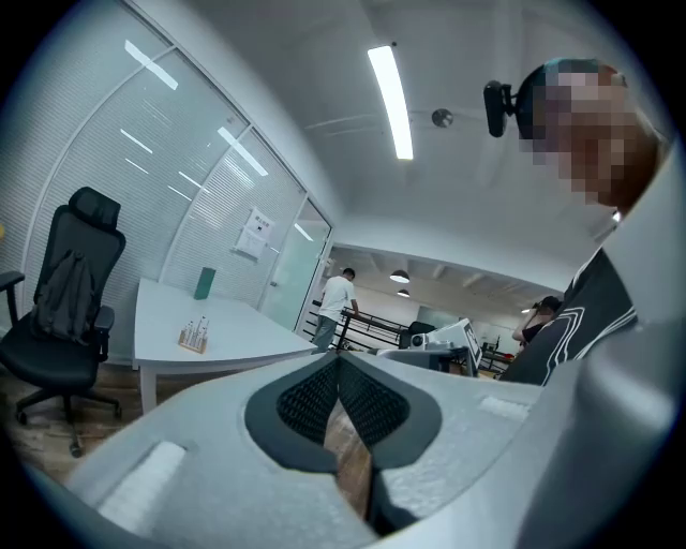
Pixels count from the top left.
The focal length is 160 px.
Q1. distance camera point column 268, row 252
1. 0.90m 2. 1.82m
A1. 2. 1.82m

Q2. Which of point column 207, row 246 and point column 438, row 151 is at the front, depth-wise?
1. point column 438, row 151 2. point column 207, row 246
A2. 2. point column 207, row 246

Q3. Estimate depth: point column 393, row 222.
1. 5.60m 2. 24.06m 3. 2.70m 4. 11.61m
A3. 3. 2.70m

